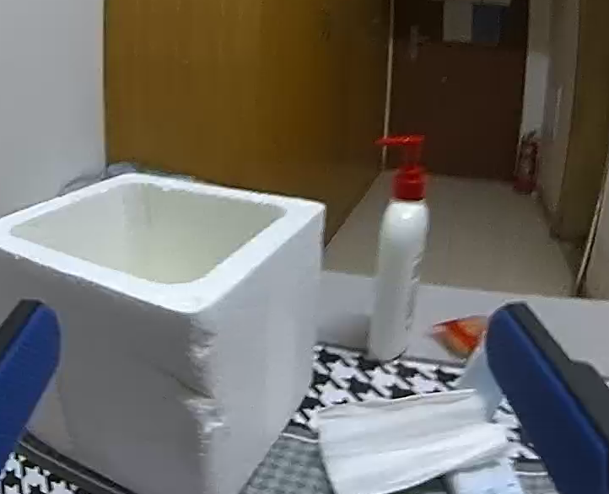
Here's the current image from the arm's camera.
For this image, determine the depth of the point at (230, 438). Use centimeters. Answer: 27.4 cm.
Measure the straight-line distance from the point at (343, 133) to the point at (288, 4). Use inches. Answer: 42.1 in.
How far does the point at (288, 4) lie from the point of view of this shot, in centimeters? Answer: 155.0 cm.
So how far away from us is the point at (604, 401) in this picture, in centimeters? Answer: 7.7 cm.
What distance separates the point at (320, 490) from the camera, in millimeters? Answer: 317 mm.
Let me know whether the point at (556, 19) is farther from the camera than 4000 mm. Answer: Nope.
